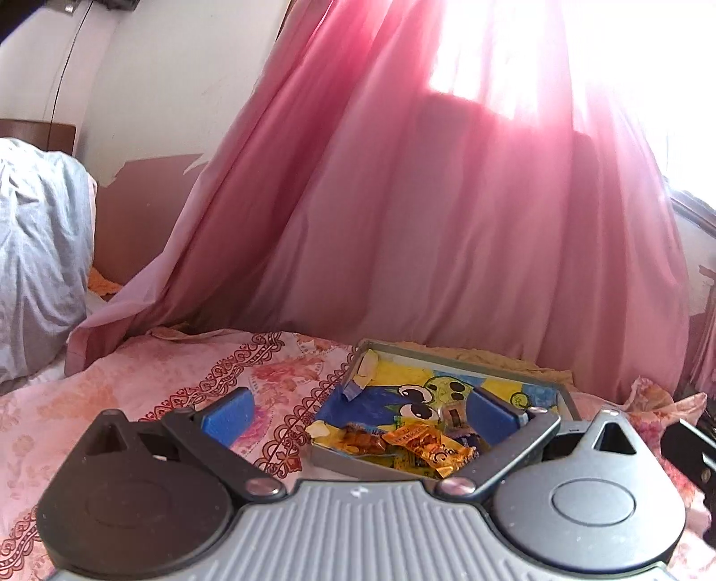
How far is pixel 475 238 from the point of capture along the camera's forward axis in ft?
1.95

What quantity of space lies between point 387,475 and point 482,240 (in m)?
0.46

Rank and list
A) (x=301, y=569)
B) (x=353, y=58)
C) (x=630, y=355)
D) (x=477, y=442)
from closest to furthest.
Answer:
(x=301, y=569), (x=477, y=442), (x=630, y=355), (x=353, y=58)

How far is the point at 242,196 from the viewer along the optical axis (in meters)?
0.52

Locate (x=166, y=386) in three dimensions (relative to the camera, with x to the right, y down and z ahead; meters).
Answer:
(-0.293, 0.115, 0.429)

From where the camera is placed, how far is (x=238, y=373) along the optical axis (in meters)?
0.49

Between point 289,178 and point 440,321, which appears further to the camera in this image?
point 440,321

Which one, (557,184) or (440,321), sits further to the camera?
(440,321)

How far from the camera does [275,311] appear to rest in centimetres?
67.1

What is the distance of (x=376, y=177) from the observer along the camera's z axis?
0.58 metres

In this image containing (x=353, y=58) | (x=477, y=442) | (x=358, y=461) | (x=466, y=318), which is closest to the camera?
(x=358, y=461)

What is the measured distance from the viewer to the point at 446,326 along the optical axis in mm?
681

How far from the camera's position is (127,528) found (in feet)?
0.13

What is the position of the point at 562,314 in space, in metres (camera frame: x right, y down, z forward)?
(0.426, 0.009, 0.609)

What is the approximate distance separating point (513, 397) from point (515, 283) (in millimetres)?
233

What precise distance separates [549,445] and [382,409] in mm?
373

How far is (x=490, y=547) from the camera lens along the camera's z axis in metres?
0.04

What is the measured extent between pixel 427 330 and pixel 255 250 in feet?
1.27

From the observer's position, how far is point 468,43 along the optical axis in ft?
1.73

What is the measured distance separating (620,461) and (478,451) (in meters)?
0.33

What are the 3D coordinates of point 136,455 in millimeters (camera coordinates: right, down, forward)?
(-54, 35, 61)

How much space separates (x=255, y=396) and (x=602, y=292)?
2.242 ft

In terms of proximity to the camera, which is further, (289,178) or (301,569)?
(289,178)
